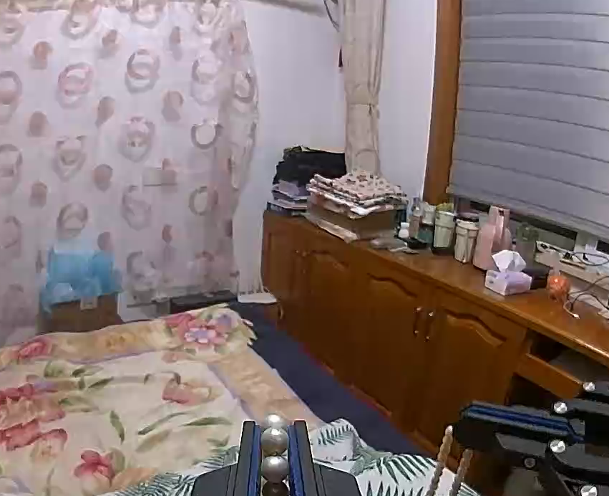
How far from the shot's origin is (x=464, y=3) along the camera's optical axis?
175.0cm

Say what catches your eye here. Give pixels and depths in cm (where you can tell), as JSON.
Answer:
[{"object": "floral blanket", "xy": [47, 411], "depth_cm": 90.6}, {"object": "palm-leaf cloth", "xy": [419, 483]}, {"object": "wooden cabinet", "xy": [419, 325], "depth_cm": 153.7}]

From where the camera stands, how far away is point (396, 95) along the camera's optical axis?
2107 millimetres

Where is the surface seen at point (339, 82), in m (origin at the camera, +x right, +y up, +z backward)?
(0.206, 0.948, -2.380)

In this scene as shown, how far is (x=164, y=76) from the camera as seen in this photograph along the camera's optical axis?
1.90 m

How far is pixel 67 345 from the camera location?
47.42 inches

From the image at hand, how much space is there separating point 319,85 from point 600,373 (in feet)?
6.38

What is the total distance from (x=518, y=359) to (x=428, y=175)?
103.5cm

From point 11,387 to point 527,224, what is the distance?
184.2 cm

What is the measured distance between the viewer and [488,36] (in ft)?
5.53

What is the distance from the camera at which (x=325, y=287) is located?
1.99m

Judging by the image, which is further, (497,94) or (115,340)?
(497,94)

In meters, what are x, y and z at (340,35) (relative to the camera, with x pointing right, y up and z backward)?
(0.218, 1.235, -2.334)

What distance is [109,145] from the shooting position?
1838 millimetres

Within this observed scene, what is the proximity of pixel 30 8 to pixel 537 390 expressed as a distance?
2.46 m

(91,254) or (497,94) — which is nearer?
(497,94)

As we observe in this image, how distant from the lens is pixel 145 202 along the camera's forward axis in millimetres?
1990
